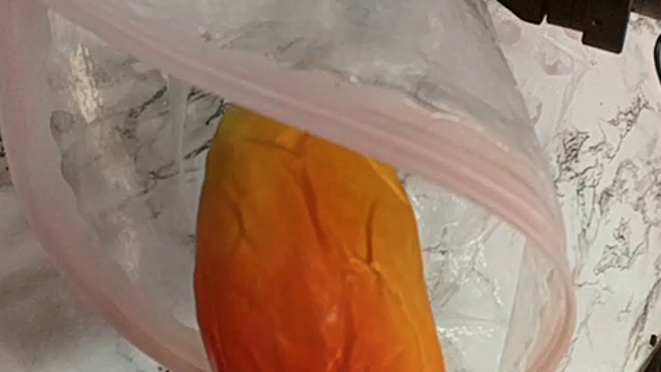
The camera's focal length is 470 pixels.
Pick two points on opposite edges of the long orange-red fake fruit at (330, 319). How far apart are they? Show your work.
Actual size ≈ 4.2 cm
Endpoints: (206, 344), (427, 301)
Size in pixels = √((427 - 206)² + (344 - 301)²) = 225 px
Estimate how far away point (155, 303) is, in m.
0.165
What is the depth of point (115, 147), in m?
0.160
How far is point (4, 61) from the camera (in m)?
0.139
